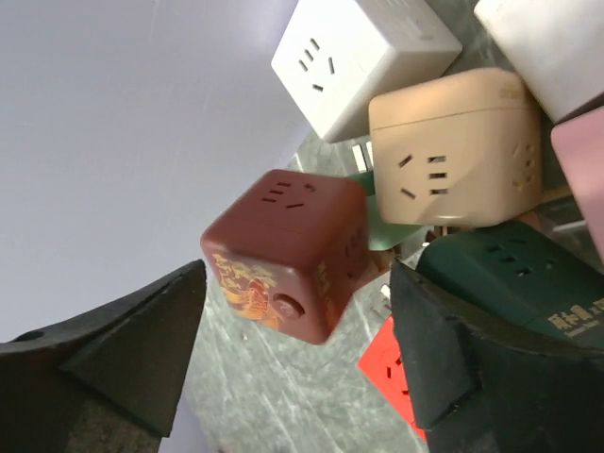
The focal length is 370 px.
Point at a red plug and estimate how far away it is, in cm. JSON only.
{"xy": [380, 363], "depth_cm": 20.6}
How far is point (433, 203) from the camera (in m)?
0.15
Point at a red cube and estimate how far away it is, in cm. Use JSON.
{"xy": [286, 250], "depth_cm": 13.3}
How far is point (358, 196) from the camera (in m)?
0.16
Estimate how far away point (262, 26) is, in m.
0.18
